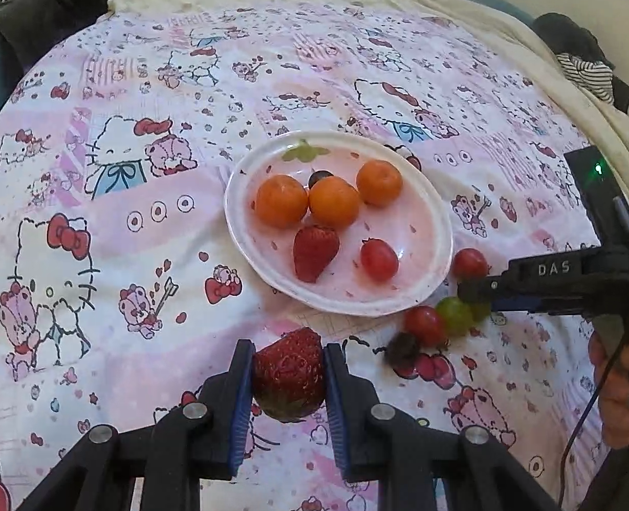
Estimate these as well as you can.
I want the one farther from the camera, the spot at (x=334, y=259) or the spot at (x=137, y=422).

The spot at (x=334, y=259).

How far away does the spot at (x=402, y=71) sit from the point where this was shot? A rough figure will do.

442 mm.

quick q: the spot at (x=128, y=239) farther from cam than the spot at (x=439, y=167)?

No.

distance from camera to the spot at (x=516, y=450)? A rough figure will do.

161 mm.

